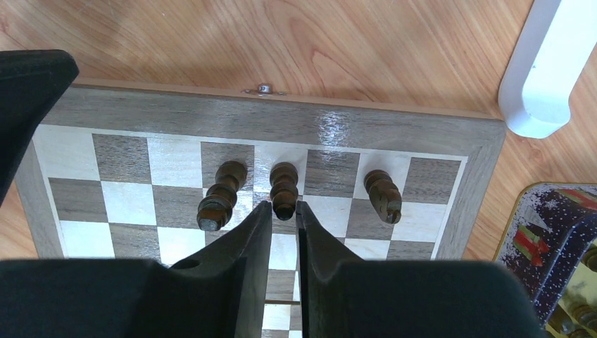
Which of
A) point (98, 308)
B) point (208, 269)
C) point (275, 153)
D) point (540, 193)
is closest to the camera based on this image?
point (98, 308)

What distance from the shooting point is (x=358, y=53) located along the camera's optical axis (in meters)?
0.178

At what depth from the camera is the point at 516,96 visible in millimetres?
171

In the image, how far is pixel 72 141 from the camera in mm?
171

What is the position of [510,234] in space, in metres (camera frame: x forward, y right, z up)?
(0.225, 0.161, -0.050)

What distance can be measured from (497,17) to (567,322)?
8.66 inches

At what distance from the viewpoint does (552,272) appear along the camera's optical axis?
0.619ft

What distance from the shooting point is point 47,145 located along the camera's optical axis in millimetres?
171

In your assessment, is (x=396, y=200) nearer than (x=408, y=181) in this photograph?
Yes

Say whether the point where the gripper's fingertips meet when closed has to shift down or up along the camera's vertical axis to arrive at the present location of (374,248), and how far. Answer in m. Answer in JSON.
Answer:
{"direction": "down", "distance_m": 0.036}

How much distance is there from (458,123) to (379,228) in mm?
80

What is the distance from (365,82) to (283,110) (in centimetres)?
5.6

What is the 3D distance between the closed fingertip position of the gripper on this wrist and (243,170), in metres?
0.041

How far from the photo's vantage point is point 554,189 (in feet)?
0.670

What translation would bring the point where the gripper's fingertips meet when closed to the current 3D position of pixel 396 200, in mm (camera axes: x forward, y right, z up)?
(1, 56, 3)

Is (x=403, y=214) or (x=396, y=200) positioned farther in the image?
(x=403, y=214)

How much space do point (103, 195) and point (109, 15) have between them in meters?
0.105

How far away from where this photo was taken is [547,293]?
0.628ft

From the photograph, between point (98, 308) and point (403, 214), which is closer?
point (98, 308)

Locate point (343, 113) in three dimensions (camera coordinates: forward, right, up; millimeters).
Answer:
(167, 27, 30)

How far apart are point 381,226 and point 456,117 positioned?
8.0 cm

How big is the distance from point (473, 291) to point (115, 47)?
0.676ft

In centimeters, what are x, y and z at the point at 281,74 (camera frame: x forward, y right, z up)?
(18.2, -0.9, 5.5)

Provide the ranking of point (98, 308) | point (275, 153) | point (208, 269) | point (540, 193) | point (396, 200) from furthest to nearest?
point (540, 193)
point (275, 153)
point (396, 200)
point (208, 269)
point (98, 308)

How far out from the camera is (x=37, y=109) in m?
0.109

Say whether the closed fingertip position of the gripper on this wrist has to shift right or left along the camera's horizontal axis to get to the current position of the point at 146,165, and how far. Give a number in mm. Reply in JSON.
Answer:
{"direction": "left", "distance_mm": 82}

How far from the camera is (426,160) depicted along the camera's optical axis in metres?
0.179
